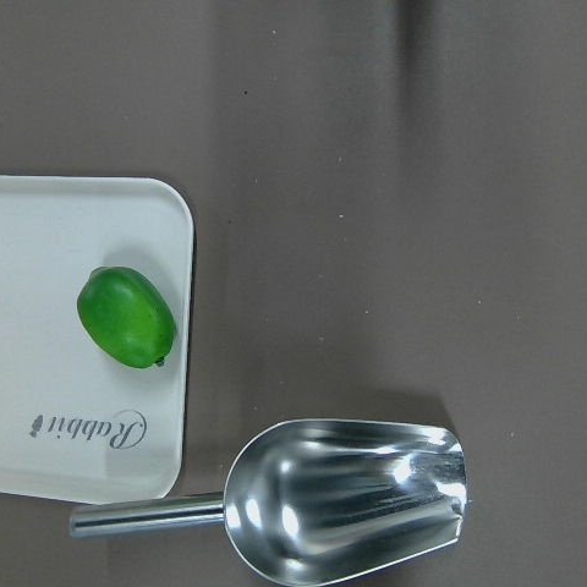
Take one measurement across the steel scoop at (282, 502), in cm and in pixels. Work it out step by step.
Real size ≈ 19.9 cm
Edges: (138, 502), (465, 502)
Size in pixels = 465 - 138 = 327 px
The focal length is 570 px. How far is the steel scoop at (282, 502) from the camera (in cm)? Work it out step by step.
Depth = focal length · real size / size in pixels = 570 · 19.9 / 327 = 34.7 cm
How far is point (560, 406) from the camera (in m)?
0.343
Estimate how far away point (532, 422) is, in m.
0.346
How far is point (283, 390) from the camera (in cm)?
37.2
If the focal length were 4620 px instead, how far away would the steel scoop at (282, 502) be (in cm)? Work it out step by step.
Depth = focal length · real size / size in pixels = 4620 · 19.9 / 327 = 281.2 cm
